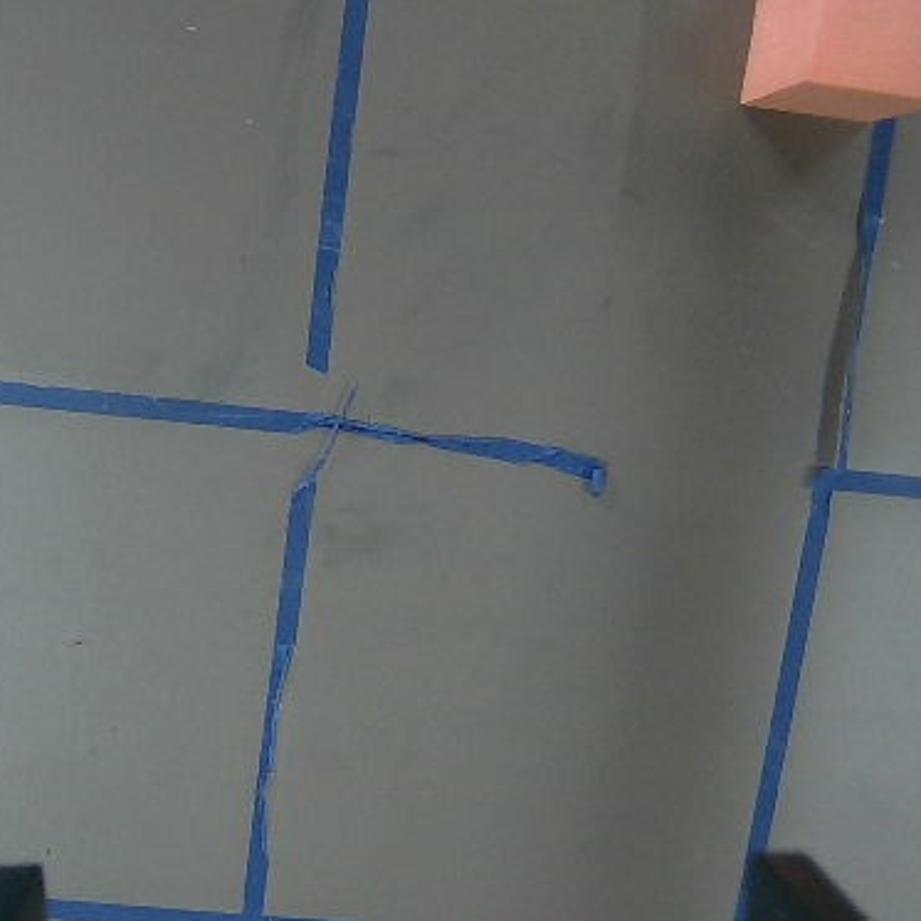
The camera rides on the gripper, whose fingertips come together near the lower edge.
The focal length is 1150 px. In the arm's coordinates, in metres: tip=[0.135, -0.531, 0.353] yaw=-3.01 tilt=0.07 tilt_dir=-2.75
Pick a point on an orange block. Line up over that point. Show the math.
Orange block: pixel (860, 6)
Going straight down, the gripper lands at: (283, 535)
Gap right in the picture: about 0.220 m
Gap up in the picture: about 0.207 m
Picture right, in the arm's axes = (cos(yaw), sin(yaw)) = (cos(-3.01), sin(-3.01)) = (-0.991, -0.131)
Picture up, in the arm's axes = (-sin(yaw), cos(yaw)) = (0.131, -0.991)
Move = gap right * picture right + gap up * picture up = 0.220 * (-0.991, -0.131) + 0.207 * (0.131, -0.991) = (-0.191, -0.234) m
Target = tip + move = (0.135, -0.531) + (-0.191, -0.234) = (-0.056, -0.765) m
Length of the move = sqrt((-0.191)^2 + (-0.234)^2) = 0.302 m
Already lined up (within 0.02 m)? 0.302 >= 0.02, so no
